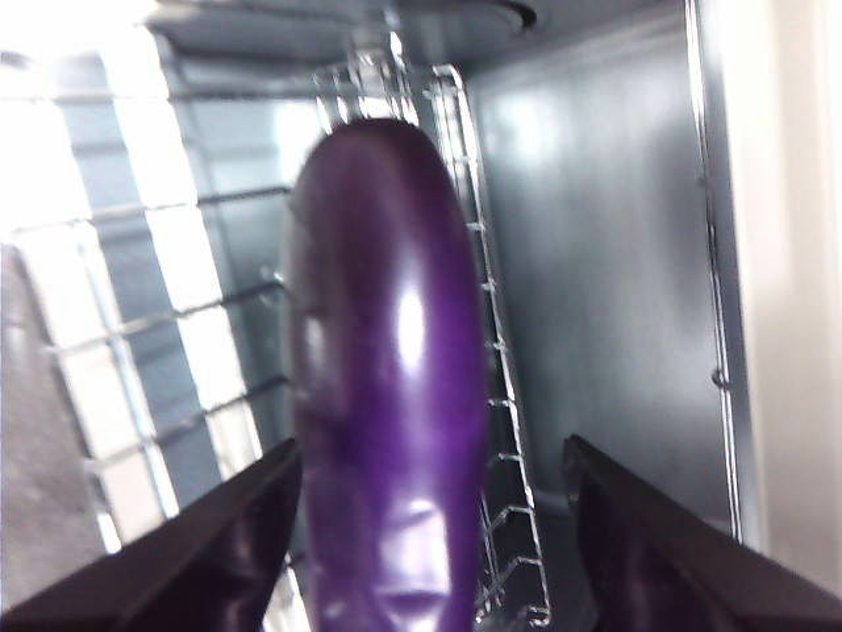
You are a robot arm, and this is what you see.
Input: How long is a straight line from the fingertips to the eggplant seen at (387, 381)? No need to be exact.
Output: about 2 centimetres
